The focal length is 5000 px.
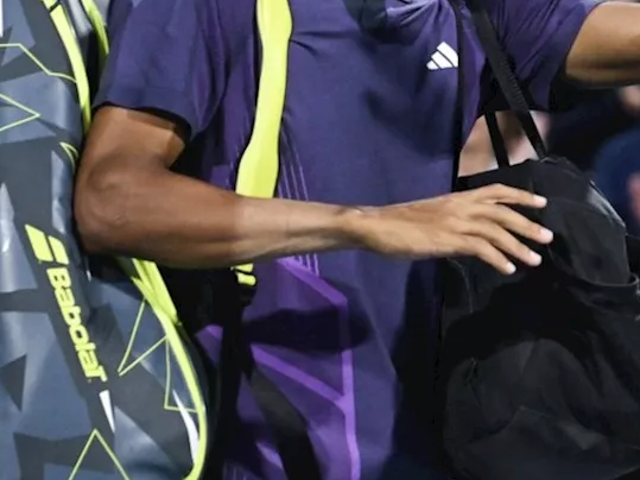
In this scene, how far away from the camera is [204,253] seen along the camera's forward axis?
595 cm

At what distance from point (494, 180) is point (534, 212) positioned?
0.34ft

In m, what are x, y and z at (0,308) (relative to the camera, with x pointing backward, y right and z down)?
(-5.92, -0.38, 0.08)

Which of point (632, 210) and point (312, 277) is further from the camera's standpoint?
point (632, 210)

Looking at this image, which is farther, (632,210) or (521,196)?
(632,210)

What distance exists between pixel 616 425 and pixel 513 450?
132 millimetres

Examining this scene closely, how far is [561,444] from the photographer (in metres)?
6.25

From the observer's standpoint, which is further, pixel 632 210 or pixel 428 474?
pixel 632 210

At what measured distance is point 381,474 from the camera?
629cm

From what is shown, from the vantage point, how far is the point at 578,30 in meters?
6.84

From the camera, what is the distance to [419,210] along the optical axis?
5918mm

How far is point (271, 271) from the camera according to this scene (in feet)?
20.6

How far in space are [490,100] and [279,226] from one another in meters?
1.00

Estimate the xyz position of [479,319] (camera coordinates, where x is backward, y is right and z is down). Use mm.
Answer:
(-6342, 202, 100)

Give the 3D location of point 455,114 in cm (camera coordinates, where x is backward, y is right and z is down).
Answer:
(-660, 18, -17)

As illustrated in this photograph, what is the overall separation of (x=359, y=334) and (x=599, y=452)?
0.34 m

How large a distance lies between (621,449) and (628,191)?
7181 millimetres

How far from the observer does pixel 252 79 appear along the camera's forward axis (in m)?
6.31

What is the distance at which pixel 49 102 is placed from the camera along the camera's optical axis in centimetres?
613

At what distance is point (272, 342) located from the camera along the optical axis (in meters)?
6.27

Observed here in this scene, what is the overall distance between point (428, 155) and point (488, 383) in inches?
15.1
